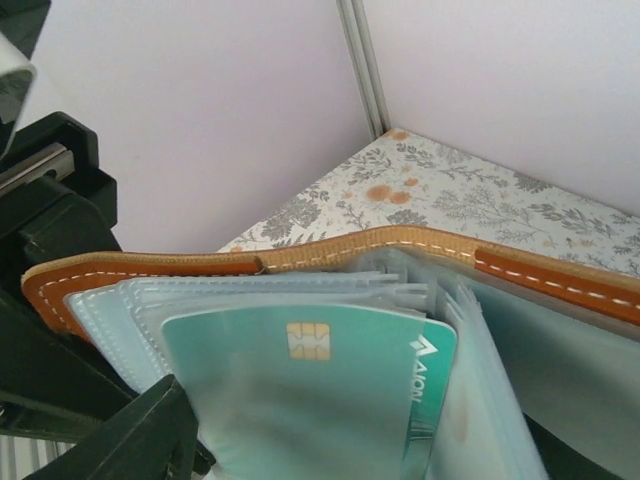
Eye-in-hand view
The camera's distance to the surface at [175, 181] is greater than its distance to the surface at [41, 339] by 57 cm.
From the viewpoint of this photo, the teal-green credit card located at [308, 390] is 8 cm away.
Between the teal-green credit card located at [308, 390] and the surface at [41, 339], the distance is 7 cm.
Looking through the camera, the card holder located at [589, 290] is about 7 cm away.
